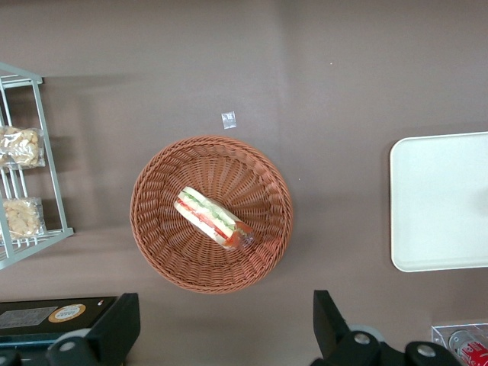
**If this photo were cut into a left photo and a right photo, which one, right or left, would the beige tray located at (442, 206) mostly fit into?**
Right

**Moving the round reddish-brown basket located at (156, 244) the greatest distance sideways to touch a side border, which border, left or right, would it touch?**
Right

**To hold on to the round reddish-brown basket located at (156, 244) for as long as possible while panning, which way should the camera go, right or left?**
Left

